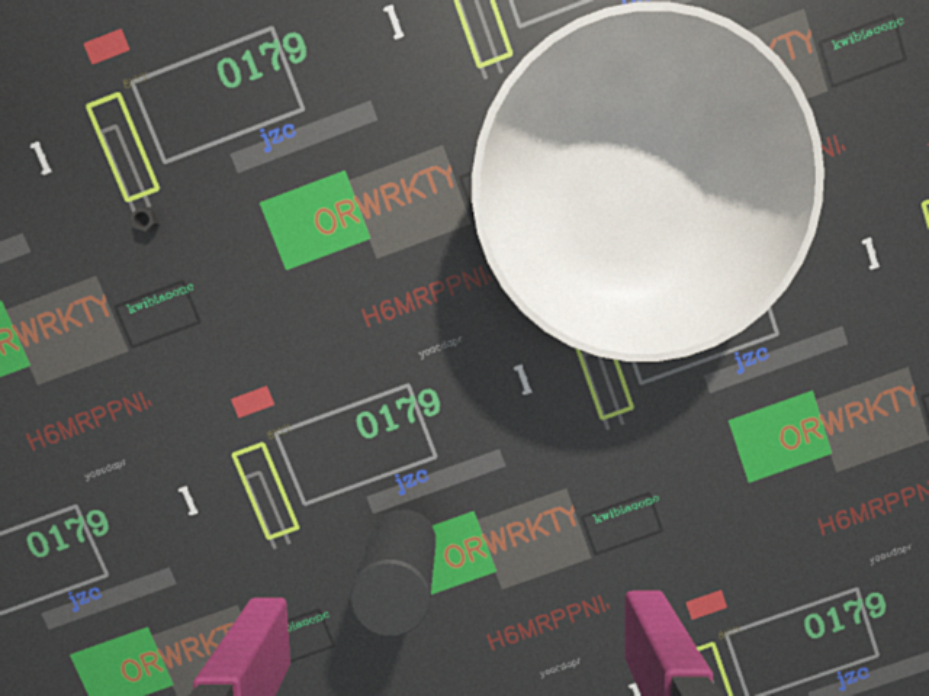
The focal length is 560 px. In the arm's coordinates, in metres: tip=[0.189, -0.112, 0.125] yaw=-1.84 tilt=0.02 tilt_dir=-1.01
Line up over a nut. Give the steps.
Nut: pixel (138, 216)
Spot straight below the gripper: (459, 458)
Gap right in the picture ≈ -0.144 m
Gap up in the picture ≈ 0.118 m
Picture right, in the arm's axes = (cos(yaw), sin(yaw)) = (cos(-1.84), sin(-1.84)) = (-0.266, -0.964)
Picture up, in the arm's axes = (-sin(yaw), cos(yaw)) = (0.964, -0.266)
Move = gap right * picture right + gap up * picture up = -0.144 * (-0.266, -0.964) + 0.118 * (0.964, -0.266) = (0.152, 0.107) m
Target = tip + move = (0.189, -0.112) + (0.152, 0.107) = (0.341, -0.005) m
Distance to move = sqrt(0.152^2 + 0.107^2) = 0.186 m
Lined up before moving (within 0.02 m)? 0.186 >= 0.02, so no
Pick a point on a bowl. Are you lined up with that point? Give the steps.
Bowl: pixel (648, 181)
Spot straight below the gripper: (459, 458)
Gap right in the picture ≈ 0.089 m
Gap up in the picture ≈ 0.127 m
Picture right, in the arm's axes = (cos(yaw), sin(yaw)) = (cos(-1.84), sin(-1.84)) = (-0.266, -0.964)
Picture up, in the arm's axes = (-sin(yaw), cos(yaw)) = (0.964, -0.266)
Move = gap right * picture right + gap up * picture up = 0.089 * (-0.266, -0.964) + 0.127 * (0.964, -0.266) = (0.099, -0.120) m
Target = tip + move = (0.189, -0.112) + (0.099, -0.120) = (0.288, -0.232) m
Distance to move = sqrt(0.099^2 + (-0.120)^2) = 0.156 m
Lined up (within 0.02 m)? 0.156 >= 0.02, so no
